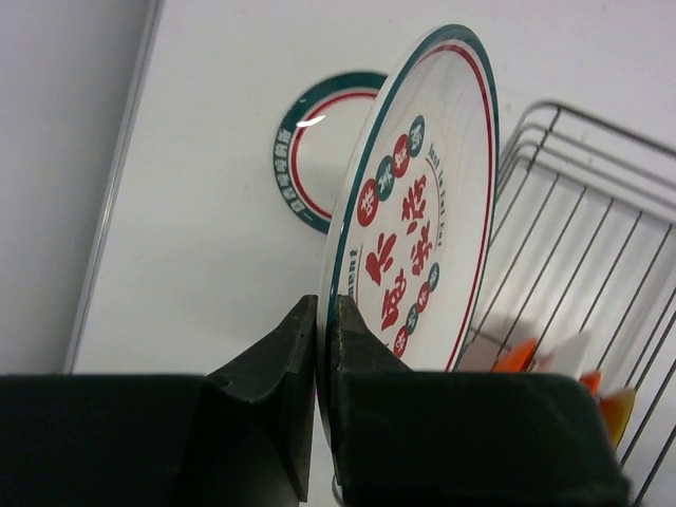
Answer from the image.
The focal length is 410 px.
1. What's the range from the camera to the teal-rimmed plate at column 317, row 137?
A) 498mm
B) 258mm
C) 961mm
A) 498mm
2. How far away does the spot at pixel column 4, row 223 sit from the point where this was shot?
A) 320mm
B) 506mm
B) 506mm
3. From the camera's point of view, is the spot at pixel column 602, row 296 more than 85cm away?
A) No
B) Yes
A) No
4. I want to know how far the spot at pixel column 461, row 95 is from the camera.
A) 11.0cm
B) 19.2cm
B) 19.2cm
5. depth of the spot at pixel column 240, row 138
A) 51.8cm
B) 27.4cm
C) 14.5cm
A) 51.8cm
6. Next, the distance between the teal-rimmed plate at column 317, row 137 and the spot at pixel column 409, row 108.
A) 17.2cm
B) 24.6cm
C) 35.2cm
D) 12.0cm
C) 35.2cm
